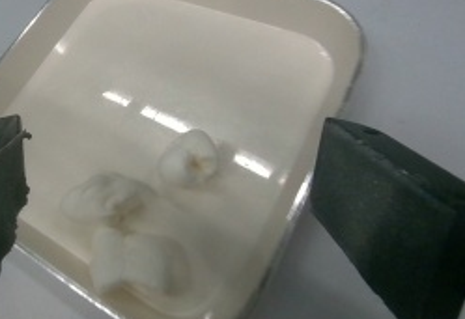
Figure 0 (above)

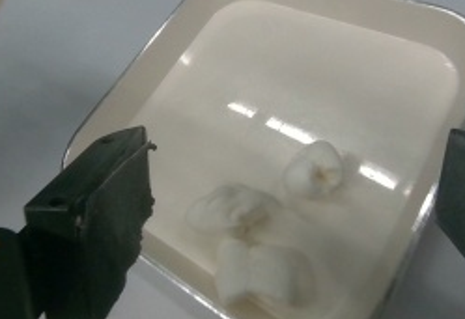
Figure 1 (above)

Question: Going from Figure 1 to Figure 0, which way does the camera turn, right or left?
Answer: right

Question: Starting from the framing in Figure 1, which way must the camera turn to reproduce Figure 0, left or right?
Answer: right

